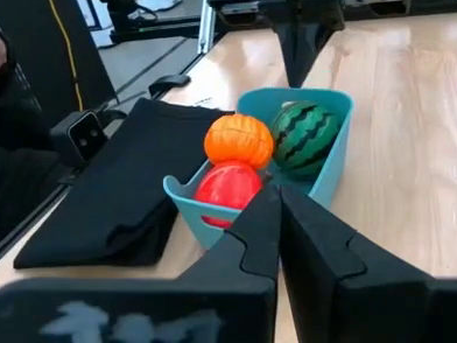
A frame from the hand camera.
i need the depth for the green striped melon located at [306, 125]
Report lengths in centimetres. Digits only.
28.5
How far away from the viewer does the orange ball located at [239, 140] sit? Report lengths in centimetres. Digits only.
26.5
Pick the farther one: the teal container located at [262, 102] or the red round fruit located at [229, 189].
teal container
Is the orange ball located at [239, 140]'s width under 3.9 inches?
Yes.
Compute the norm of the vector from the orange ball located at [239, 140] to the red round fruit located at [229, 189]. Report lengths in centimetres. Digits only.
4.1
